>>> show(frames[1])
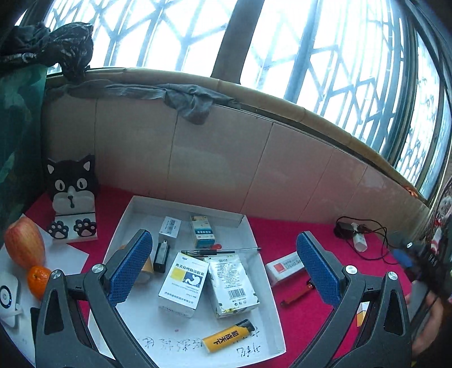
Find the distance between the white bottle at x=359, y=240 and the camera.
16.6 inches
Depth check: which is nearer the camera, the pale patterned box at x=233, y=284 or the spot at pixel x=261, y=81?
the pale patterned box at x=233, y=284
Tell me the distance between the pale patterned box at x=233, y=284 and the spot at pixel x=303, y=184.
12.5 inches
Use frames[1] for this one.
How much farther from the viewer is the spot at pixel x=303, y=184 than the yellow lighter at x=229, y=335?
10.2 inches
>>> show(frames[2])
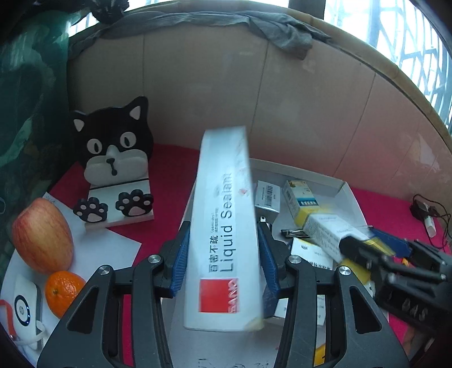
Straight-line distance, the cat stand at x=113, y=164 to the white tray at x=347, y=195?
14.3 inches
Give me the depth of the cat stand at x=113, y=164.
7.7 inches
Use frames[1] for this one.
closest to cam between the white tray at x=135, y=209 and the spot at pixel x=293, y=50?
the white tray at x=135, y=209
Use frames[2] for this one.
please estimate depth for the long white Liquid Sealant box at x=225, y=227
4.0 inches
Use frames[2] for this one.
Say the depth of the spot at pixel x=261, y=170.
10.2 inches
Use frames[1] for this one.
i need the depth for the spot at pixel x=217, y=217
14.8 inches
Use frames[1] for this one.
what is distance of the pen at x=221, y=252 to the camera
11.3 inches
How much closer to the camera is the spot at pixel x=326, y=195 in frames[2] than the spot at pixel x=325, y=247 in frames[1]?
5.3 inches
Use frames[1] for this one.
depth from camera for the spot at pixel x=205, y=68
17.4 inches
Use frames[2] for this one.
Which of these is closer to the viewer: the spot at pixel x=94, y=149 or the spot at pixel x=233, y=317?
the spot at pixel x=233, y=317
